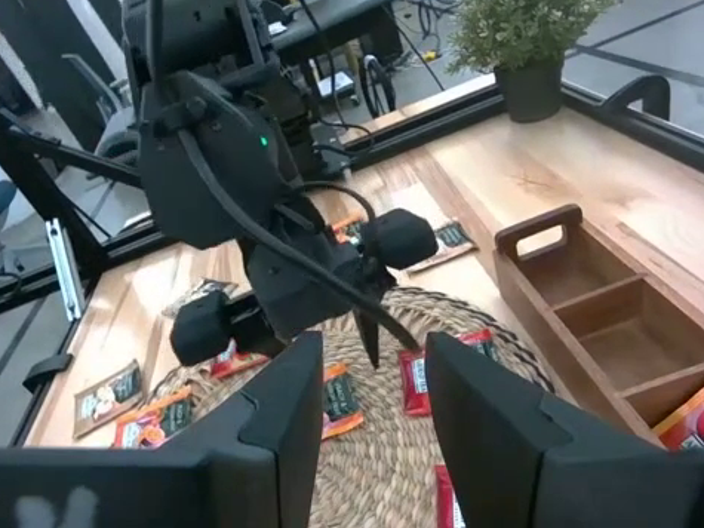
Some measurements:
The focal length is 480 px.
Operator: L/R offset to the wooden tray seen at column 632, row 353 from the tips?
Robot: 19.2 centimetres to the right
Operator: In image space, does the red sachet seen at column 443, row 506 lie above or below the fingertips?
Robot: Below
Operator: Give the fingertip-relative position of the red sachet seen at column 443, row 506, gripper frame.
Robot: 5.8 centimetres to the right, then 18.1 centimetres down, then 12.3 centimetres forward
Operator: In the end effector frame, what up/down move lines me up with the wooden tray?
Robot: 11.3 centimetres down
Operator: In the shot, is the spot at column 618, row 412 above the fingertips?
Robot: No
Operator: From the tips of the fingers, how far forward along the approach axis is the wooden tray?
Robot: About 18.4 centimetres
